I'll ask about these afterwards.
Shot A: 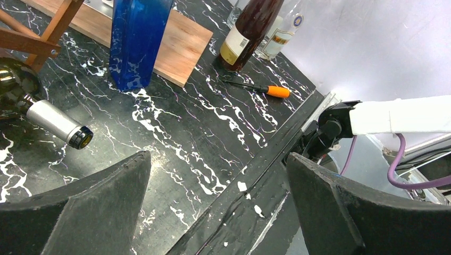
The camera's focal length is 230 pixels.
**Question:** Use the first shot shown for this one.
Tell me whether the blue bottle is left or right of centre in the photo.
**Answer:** left

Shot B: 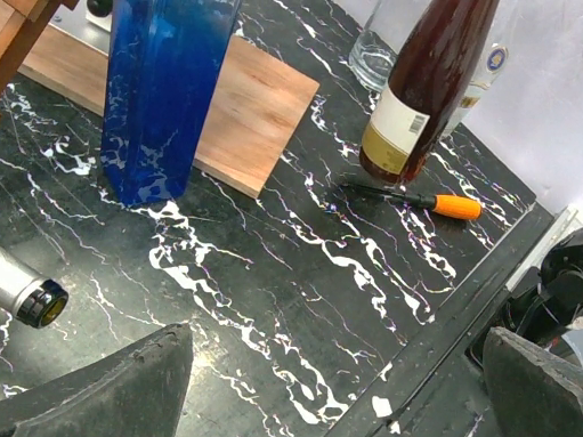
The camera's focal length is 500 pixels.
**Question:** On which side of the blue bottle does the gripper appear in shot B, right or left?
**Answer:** right

